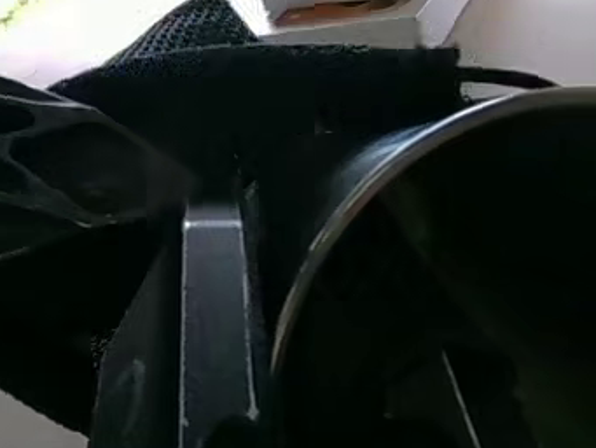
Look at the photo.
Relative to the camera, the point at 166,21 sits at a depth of 138 millimeters.
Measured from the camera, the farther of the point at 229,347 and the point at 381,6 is the point at 381,6.
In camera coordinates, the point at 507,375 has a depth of 68 millimeters.
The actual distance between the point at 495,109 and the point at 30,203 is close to 54 millimeters.
